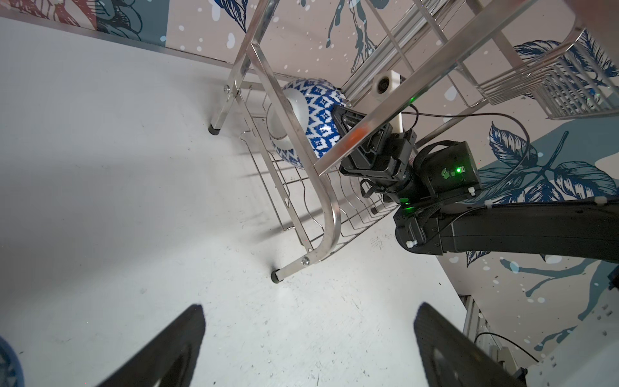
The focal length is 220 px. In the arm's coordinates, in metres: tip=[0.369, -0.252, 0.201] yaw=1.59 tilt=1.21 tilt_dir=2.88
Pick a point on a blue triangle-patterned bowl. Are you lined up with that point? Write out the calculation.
Blue triangle-patterned bowl: at (318, 113)
Where the gripper would land if lowered straight down: (193, 345)
Offset right in the image ≈ 0.038 m
Offset up in the image ≈ 0.198 m
Image right, in the arm's axes = (cos(yaw), sin(yaw)) = (cos(1.59), sin(1.59)) = (-0.019, 1.000)
Image up, in the arm's axes = (-sin(yaw), cos(yaw)) = (-1.000, -0.019)
Move = offset right × image right + offset up × image up = 0.038 × (-0.019, 1.000) + 0.198 × (-1.000, -0.019) = (-0.199, 0.034) m
Target = tip + move = (0.369, -0.252) + (-0.199, 0.034) = (0.170, -0.218) m
Length of the move = √((-0.199)² + 0.034²) = 0.202 m
Lined up (within 0.02 m)? 0.202 ≥ 0.02, so no
